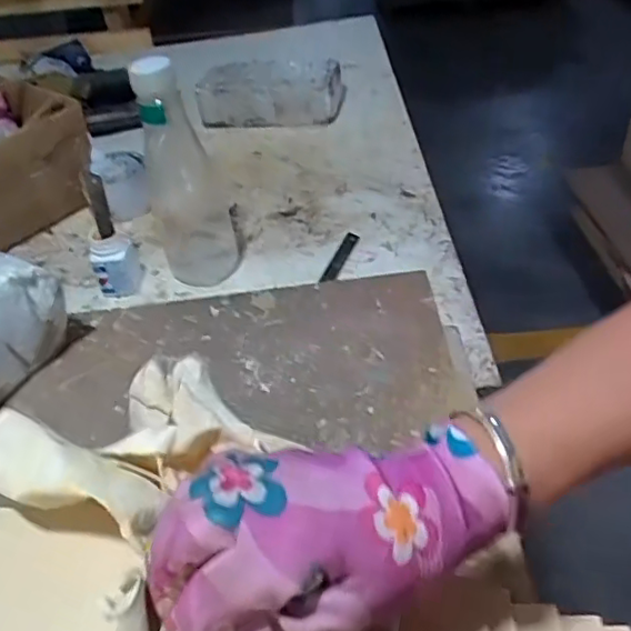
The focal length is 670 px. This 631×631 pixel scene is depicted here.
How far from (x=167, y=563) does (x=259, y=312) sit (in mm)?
418

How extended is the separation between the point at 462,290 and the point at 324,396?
0.643ft

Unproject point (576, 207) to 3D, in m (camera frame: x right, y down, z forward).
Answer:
(0.802, -0.333, 2.062)

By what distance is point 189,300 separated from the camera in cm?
68.2

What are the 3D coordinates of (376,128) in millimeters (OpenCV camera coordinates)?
(86, -265, 948)

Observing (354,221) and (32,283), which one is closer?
(32,283)

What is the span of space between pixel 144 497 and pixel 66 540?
4.6 centimetres

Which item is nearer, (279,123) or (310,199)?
(310,199)

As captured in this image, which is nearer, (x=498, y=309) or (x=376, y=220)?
(x=376, y=220)

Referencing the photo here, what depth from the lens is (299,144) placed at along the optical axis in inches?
37.40

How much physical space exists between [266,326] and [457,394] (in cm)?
19.2

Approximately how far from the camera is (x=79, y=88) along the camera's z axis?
110.8cm

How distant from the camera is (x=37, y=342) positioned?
60.4 centimetres

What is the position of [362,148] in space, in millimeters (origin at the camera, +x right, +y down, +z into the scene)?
(64, -226, 906)

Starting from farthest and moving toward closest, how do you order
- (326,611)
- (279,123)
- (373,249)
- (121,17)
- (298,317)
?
1. (121,17)
2. (279,123)
3. (373,249)
4. (298,317)
5. (326,611)

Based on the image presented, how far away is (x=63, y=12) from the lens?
1380 mm

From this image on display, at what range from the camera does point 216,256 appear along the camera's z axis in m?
0.74

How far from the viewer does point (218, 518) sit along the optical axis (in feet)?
0.81

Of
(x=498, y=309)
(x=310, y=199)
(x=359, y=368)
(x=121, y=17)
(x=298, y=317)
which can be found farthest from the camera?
(x=498, y=309)

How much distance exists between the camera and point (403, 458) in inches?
11.29

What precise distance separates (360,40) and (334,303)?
71.7 cm

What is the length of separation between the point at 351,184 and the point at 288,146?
6.26 inches

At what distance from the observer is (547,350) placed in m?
1.77
